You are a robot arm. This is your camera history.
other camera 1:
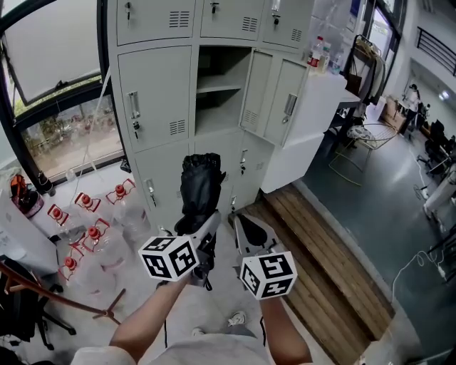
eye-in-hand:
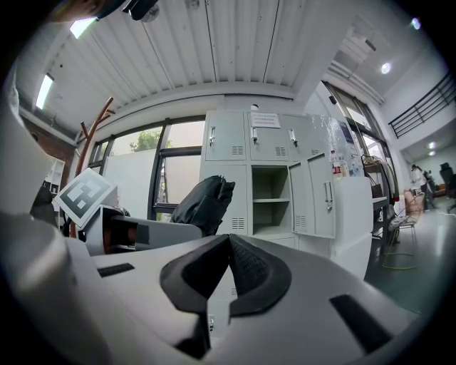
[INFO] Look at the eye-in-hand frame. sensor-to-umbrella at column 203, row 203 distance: 157 mm
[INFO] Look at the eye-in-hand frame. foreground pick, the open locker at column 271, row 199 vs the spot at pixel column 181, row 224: the spot at pixel column 181, row 224
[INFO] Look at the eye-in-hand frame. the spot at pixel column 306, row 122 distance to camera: 726 mm
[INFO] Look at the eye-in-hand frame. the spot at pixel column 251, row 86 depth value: 1296 mm
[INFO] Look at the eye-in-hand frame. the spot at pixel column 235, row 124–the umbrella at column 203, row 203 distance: 729 mm
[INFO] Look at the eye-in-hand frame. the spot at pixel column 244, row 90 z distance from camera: 1318 mm
